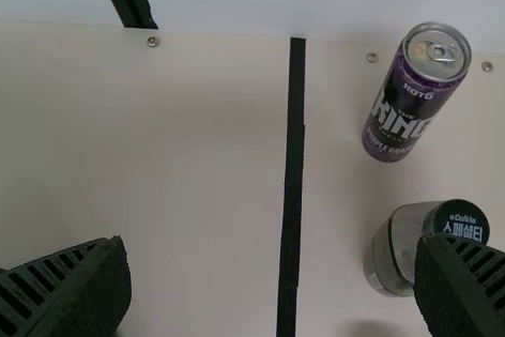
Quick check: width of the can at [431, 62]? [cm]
5.2
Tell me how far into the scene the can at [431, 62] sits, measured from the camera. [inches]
12.7
